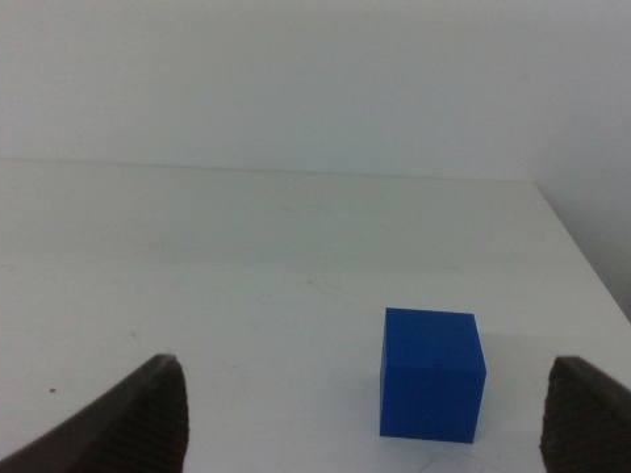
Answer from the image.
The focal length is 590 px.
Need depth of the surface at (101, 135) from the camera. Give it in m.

0.644 meters

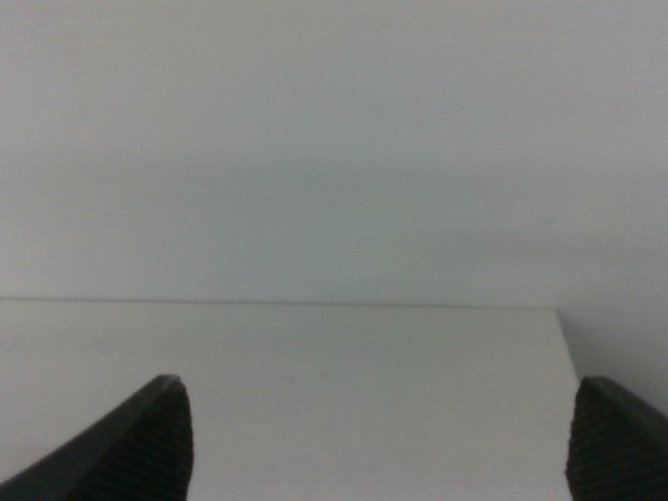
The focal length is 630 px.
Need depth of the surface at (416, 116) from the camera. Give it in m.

0.510 meters

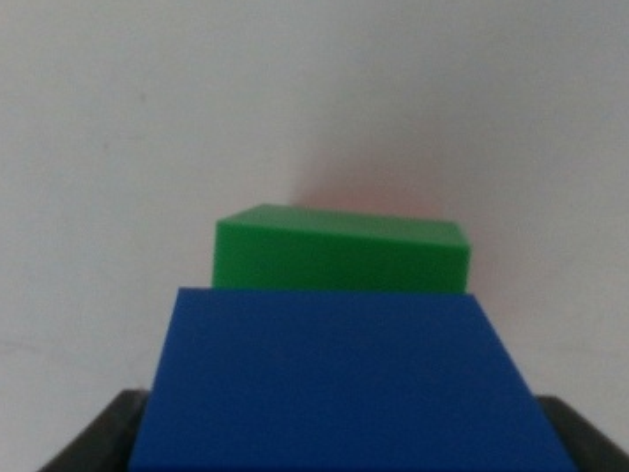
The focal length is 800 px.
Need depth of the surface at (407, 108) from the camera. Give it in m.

0.243 meters

